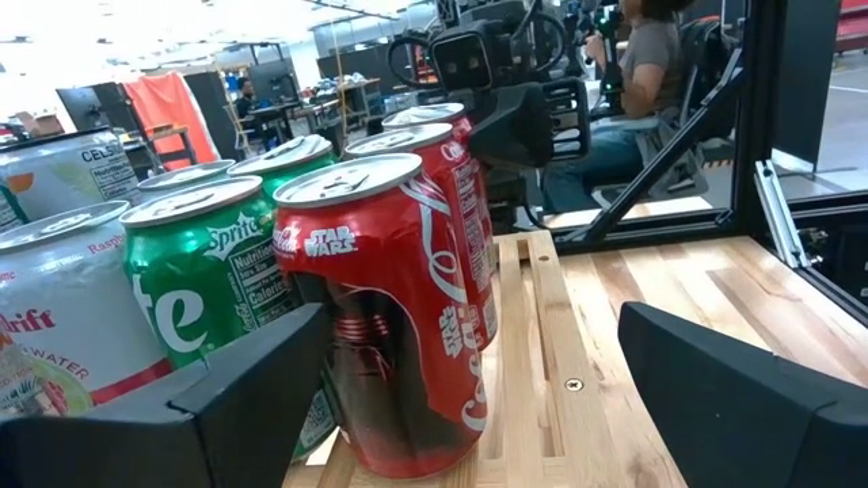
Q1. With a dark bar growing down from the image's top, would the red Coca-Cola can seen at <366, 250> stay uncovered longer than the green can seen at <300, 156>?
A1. Yes

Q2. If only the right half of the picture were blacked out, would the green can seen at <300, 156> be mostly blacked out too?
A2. No

